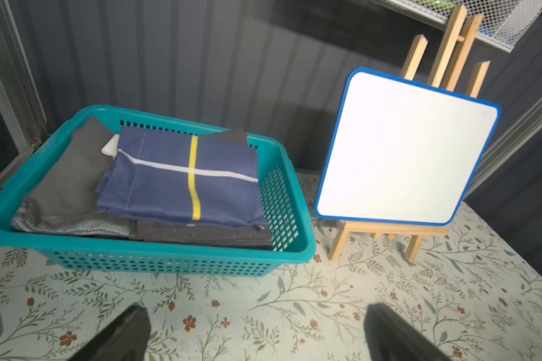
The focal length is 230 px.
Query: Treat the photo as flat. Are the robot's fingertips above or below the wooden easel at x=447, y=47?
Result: In the photo, the robot's fingertips are below the wooden easel at x=447, y=47.
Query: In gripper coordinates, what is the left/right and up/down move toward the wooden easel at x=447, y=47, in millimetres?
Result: In the gripper's frame, pointing the fingers straight at the wooden easel at x=447, y=47 calls for a shift of 276 mm to the right and 105 mm up.
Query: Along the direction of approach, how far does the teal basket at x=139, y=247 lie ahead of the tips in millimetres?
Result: Looks like 115 mm.
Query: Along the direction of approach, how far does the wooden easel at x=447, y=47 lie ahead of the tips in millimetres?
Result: Looks like 311 mm.
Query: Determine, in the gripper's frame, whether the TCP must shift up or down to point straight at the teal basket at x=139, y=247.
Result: To aim directly at the teal basket at x=139, y=247, the end effector must shift, in its own frame, down.
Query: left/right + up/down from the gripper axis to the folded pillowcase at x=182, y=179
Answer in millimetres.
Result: Move 99 mm to the left and 50 mm down.
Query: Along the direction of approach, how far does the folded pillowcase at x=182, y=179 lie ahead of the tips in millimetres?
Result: Looks like 225 mm.
